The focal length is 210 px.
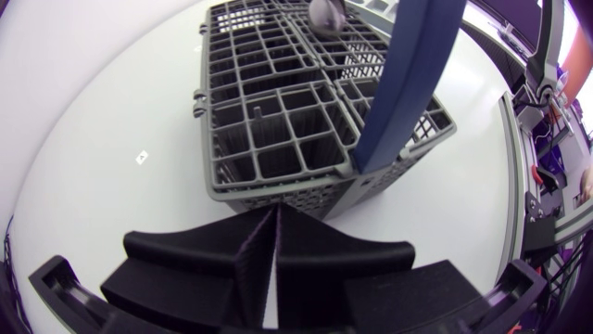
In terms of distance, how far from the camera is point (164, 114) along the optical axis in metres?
0.261

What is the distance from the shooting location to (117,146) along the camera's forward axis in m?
0.236

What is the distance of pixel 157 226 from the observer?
186 mm

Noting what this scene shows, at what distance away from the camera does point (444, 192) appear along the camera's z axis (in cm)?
20.3

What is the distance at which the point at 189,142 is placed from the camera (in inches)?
9.35

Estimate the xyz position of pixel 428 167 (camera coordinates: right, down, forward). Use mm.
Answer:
(176, 20, 220)

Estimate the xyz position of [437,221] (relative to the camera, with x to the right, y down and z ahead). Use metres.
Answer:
(0.172, 0.080, 0.187)

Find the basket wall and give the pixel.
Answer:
(278, 181)

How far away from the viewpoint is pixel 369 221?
0.629 feet

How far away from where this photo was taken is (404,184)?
8.28 inches

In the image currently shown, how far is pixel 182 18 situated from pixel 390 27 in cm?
51.9

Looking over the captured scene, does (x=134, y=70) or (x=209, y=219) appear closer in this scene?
(x=209, y=219)

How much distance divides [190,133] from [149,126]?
75 millimetres

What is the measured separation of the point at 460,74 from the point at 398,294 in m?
0.514

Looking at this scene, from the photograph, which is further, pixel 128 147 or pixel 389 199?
pixel 128 147

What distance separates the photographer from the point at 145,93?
28.7cm

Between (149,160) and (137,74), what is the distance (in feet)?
0.730

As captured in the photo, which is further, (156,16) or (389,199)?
(156,16)
